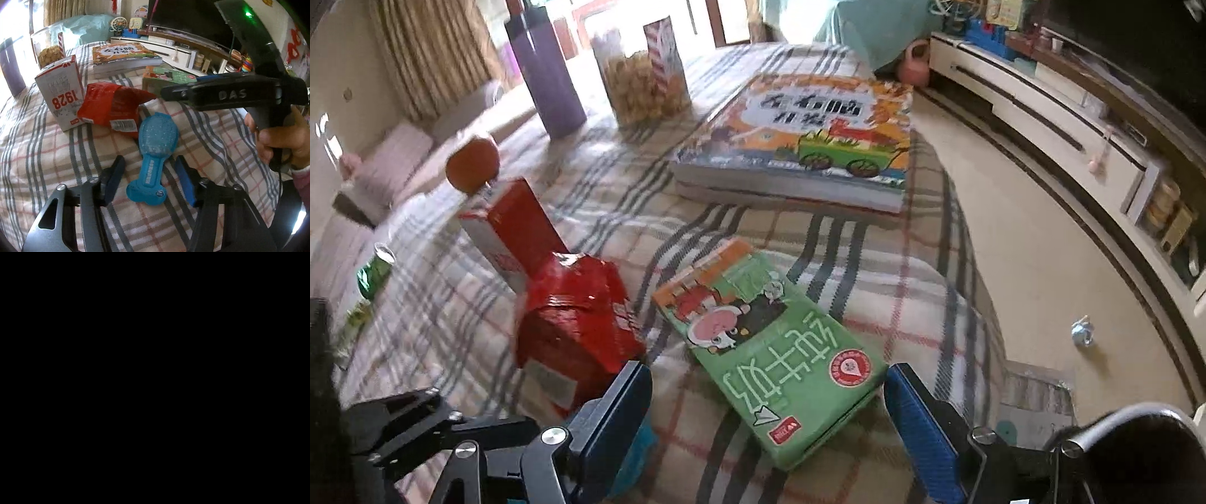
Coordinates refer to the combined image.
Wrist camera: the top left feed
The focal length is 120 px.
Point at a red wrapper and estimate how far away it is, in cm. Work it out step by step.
Position in the image: (114, 108)
Endpoints: (108, 127), (122, 85)
Apparent size = √((122 − 108)² + (127 − 85)²) = 44 px
True size ≈ 4.4 cm
Distance = focal length × true size ÷ apparent size = 120 × 4.4 ÷ 44 = 12.0 cm
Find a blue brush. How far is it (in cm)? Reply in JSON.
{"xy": [153, 147], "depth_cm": 12.1}
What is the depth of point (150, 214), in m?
0.091
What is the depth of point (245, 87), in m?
0.061
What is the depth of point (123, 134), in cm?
13.6
